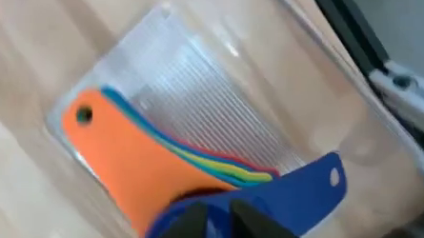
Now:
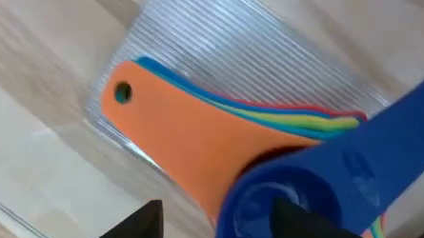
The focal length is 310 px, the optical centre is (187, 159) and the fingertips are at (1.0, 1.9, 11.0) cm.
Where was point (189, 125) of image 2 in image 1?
[133, 153]
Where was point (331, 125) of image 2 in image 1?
[250, 177]
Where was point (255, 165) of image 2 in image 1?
[185, 198]
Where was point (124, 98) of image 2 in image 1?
[84, 119]
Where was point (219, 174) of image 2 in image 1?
[154, 200]
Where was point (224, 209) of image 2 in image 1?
[152, 229]
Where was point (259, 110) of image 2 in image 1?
[197, 154]
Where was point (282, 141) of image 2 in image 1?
[210, 182]
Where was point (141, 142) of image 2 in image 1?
[91, 160]
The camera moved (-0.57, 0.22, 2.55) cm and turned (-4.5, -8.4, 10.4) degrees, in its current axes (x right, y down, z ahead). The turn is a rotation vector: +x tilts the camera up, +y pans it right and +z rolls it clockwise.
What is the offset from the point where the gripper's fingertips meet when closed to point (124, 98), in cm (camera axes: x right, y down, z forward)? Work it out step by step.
In image 1: (84, 119)
Lens distortion: small
With the camera's turn undone = (84, 119) rotated by (4.5, 8.4, -10.4) degrees = (124, 111)
Disparity in y = 111 - 98 = 13 px
Pixels from centre = 111 - 159 = -48 px
Depth = (focal length * move down - pixels from centre * move ahead) / disparity = (310 * 0.22 - (-48) * 2.55) / 13 = (68.2 - (-122.4)) / 13 = 190.6 / 13 = 14.7 cm
Right of the camera = (x - centre x) * depth / focal length = (124 - 187) * 14.7 / 310 = -3.0 cm
Down from the camera = (y - centre y) * depth / focal length = (98 - 159) * 14.7 / 310 = -2.9 cm
From the fingertips = (right, down, depth) - fingertips = (-3.0, -2.9, 14.7) - (1.0, 1.9, 11.0) = (-4.0, -4.8, 3.7) cm
Between the fingers? no
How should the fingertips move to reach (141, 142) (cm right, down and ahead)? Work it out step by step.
In image 1: (91, 160)
Lens distortion: small
With the camera's turn undone = (91, 160) rotated by (4.5, 8.4, -10.4) degrees = (138, 149)
Disparity in y = 149 - 142 = 7 px, too small to triangulate
Depth ~ 14.0 cm
Right of the camera = (x - centre x) * depth / focal length = (141 - 187) * 14.0 / 310 = -2.1 cm
Down from the camera = (y - centre y) * depth / focal length = (142 - 159) * 14.0 / 310 = -0.8 cm
From the fingertips = (right, down, depth) - fingertips = (-2.1, -0.8, 14.0) - (1.0, 1.9, 11.0) = (-3.1, -2.7, 3.0) cm
Between the fingers? no
